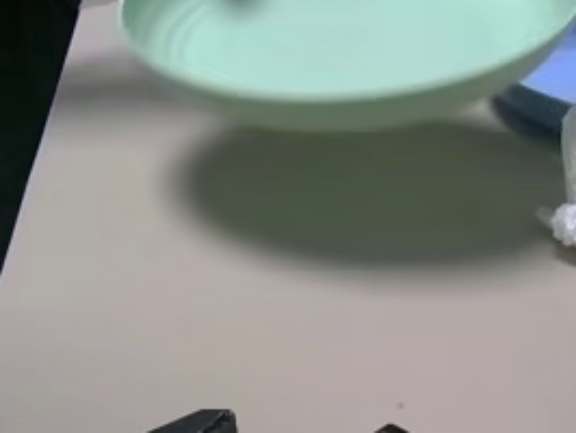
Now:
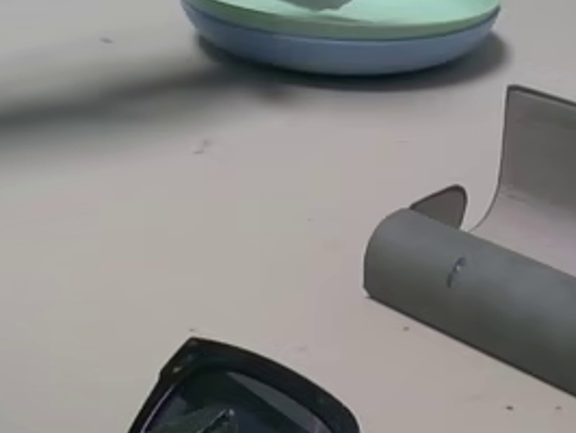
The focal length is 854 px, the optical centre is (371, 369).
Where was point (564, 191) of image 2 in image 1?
out of view
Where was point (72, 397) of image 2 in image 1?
out of view
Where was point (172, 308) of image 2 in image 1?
[387, 382]
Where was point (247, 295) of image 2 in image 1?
[469, 383]
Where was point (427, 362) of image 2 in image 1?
out of view
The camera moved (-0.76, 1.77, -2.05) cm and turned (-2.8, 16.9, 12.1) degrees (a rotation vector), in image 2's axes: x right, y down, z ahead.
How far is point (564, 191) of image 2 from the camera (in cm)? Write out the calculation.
Match in image 1: out of view, so can't triangulate
Depth ≈ 30.9 cm
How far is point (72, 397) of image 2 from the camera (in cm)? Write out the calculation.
Match in image 1: out of view, so can't triangulate
Depth ≈ 23.2 cm
